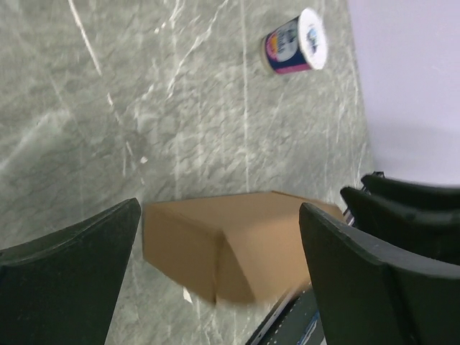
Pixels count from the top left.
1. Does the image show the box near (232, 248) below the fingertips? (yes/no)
Yes.
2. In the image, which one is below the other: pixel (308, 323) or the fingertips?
Pixel (308, 323) appears below the fingertips in the image.
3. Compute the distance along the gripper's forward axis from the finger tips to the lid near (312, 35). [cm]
Close to 27.3 centimetres.
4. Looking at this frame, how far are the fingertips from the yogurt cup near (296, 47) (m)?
Approximately 0.261 metres.
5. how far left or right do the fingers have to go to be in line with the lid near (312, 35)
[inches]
Looks like 4.1 inches to the right.
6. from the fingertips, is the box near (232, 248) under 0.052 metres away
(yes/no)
yes
